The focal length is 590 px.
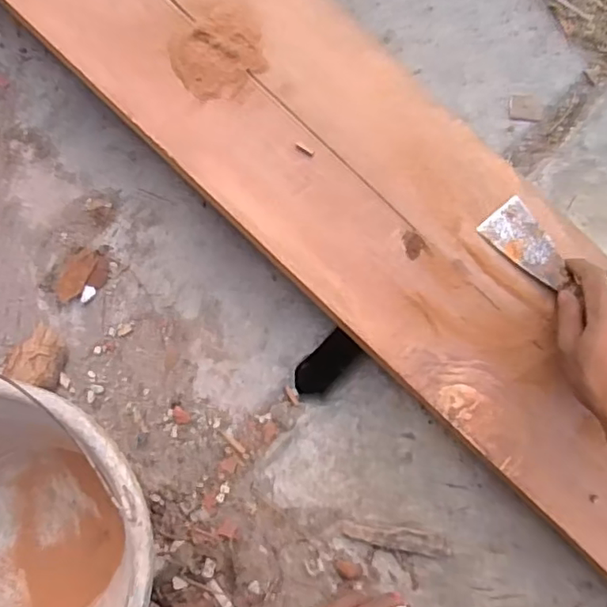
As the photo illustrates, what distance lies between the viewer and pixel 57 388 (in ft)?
1.96

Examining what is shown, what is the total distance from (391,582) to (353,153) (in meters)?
0.42

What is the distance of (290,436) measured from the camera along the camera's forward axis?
1.965 feet

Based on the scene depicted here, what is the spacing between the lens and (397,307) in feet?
1.76

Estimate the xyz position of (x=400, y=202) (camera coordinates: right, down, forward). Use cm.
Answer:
(8.8, -9.1, 54.2)

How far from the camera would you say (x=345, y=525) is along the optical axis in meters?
0.59

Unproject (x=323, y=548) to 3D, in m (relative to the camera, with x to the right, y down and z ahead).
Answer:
(0.020, 0.250, 0.595)

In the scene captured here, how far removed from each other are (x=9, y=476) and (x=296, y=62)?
0.48m

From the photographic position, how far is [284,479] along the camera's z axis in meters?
0.60

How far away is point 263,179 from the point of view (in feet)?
1.77

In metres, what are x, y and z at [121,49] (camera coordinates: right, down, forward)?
(-0.166, -0.231, 0.550)

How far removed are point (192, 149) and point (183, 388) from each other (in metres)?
0.23

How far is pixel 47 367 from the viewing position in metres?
0.59

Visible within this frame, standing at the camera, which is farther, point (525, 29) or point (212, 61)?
point (525, 29)

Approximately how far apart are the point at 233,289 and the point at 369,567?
0.32m

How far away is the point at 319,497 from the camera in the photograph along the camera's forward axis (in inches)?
23.54

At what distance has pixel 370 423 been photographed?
60.2 cm

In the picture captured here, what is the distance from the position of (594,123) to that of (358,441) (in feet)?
1.34

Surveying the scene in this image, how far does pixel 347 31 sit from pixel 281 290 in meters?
0.25

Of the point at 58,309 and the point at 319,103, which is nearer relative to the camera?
the point at 319,103
